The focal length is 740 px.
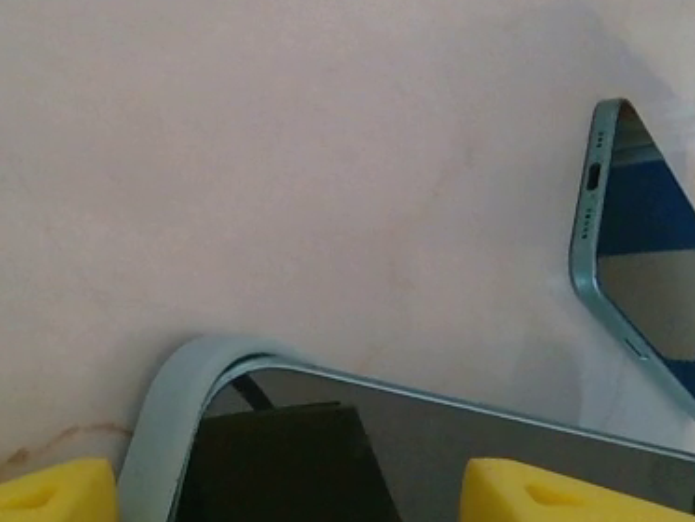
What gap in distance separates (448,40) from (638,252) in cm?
11.5

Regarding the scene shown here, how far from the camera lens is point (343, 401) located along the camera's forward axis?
0.12m

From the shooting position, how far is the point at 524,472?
0.288 ft

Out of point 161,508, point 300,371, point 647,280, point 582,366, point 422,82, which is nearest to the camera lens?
point 161,508

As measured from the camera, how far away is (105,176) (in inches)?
3.93

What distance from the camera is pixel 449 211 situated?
17.2 cm

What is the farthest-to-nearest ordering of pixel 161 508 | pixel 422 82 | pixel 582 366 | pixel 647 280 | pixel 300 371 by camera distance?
pixel 647 280
pixel 582 366
pixel 422 82
pixel 300 371
pixel 161 508

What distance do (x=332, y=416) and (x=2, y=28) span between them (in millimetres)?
77

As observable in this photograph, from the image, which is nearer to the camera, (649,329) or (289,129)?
(289,129)

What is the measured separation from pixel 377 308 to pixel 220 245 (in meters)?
0.04

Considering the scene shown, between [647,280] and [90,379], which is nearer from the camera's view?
[90,379]

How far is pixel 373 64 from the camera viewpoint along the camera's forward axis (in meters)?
0.15

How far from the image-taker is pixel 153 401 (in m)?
0.10

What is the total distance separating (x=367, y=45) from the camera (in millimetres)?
148

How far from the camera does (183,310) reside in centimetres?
11.1

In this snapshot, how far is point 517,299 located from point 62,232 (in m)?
0.13

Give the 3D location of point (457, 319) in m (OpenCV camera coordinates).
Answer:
(0.025, 0.013, 0.174)

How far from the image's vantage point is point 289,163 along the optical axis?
0.425ft

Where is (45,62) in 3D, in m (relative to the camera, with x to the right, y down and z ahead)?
(-0.040, -0.026, 0.092)

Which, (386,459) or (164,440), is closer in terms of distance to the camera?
(164,440)

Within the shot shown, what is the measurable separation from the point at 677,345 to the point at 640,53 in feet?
0.35

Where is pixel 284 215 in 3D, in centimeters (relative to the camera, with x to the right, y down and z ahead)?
(-1.1, -0.8, 12.9)
